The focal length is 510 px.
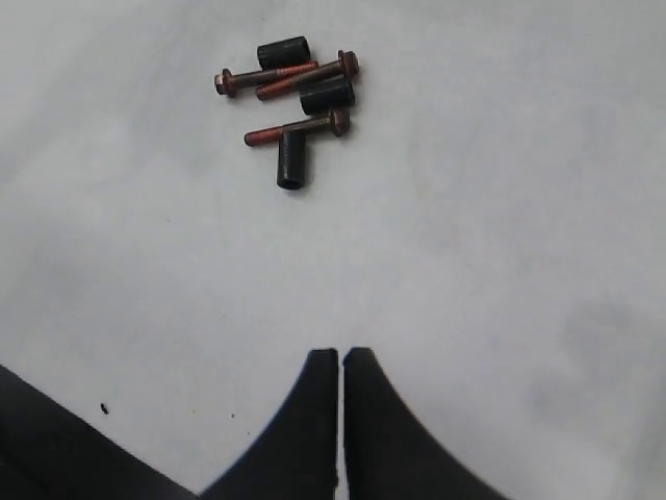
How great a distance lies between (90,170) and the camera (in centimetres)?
37.9

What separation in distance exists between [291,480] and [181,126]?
0.335m

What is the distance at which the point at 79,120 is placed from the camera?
1.299ft

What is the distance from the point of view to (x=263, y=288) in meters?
0.316

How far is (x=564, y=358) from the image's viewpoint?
0.855 feet

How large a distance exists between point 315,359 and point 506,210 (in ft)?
0.694

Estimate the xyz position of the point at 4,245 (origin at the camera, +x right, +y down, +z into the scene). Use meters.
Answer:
(-0.246, 0.012, 0.379)

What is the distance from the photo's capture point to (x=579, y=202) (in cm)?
28.1

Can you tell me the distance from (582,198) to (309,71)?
0.610 ft

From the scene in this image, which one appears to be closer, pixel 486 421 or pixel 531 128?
pixel 486 421

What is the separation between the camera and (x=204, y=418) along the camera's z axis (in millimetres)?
301

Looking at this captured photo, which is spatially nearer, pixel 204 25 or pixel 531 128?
pixel 531 128

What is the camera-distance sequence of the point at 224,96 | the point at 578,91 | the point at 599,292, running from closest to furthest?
the point at 599,292 < the point at 578,91 < the point at 224,96

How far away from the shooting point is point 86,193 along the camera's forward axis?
374 mm

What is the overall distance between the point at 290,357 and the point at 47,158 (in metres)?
0.251

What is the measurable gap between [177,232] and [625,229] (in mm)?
268

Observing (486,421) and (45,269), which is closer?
(486,421)

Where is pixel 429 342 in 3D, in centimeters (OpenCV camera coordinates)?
(4.8, 6.1, 28.0)

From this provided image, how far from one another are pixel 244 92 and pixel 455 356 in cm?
22.7

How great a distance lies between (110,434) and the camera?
0.313 metres

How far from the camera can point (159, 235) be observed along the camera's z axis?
0.347 m

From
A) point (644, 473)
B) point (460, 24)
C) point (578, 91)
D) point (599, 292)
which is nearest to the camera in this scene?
point (644, 473)

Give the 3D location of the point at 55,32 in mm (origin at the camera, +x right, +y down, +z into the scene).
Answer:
(-237, -163, 432)
